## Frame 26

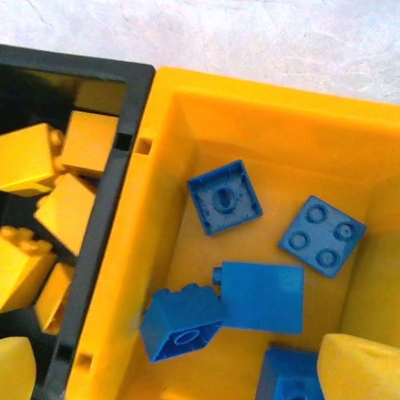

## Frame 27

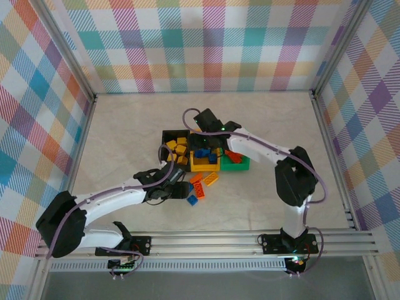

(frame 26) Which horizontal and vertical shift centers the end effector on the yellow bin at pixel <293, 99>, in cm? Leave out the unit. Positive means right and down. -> 4.5, -5.4
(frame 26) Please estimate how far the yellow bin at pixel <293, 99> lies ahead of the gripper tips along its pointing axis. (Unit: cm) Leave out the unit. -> 7.3
